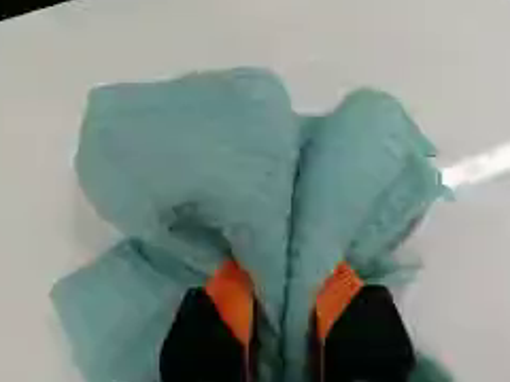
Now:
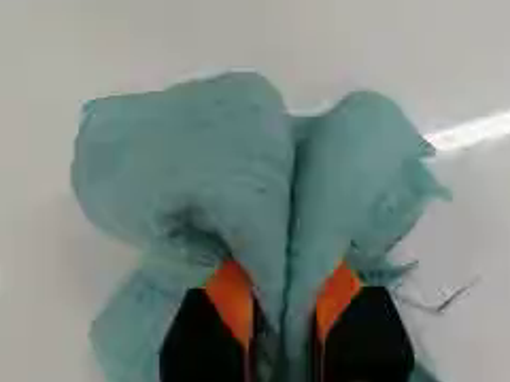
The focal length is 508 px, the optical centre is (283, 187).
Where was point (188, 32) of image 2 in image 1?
[16, 121]
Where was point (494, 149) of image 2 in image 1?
hidden
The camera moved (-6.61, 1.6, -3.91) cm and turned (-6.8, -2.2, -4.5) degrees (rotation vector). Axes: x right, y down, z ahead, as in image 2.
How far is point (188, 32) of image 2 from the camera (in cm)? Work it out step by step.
In image 1: (16, 121)
Lens distortion: small
Corrected for the turn = (16, 121) rotated by (6.8, 2.2, 4.5) degrees = (42, 40)
Shift in x = 42 - 188 = -146 px
Pixels from centre = 42 - 283 = -241 px
Depth = (focal length * move right - pixels from centre * move ahead) / shift = (508 * (-6.61) - (-241) * (-3.91)) / (-146) = (-3357.88 - 942.31) / (-146) = -4300.19 / (-146) = 29.5 cm
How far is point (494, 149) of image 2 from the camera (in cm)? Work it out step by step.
In image 1: hidden, so can't triangulate
Estimated depth: about 26.6 cm
